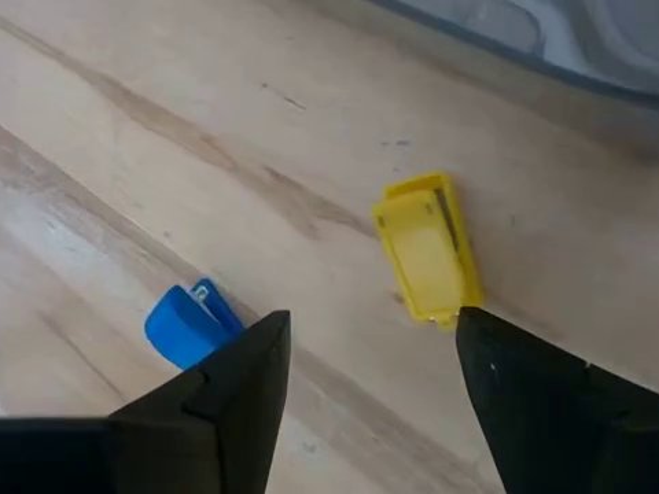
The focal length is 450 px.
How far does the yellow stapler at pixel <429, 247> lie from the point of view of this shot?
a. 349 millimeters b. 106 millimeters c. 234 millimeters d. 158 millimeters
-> b. 106 millimeters
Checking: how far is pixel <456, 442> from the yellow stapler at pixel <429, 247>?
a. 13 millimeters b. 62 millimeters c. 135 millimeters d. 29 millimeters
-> b. 62 millimeters
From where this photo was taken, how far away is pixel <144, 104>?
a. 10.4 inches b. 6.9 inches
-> b. 6.9 inches
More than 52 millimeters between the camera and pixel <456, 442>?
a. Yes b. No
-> a. Yes
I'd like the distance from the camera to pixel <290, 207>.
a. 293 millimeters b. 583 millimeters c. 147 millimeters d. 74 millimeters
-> c. 147 millimeters
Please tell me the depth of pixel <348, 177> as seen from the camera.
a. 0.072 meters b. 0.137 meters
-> b. 0.137 meters
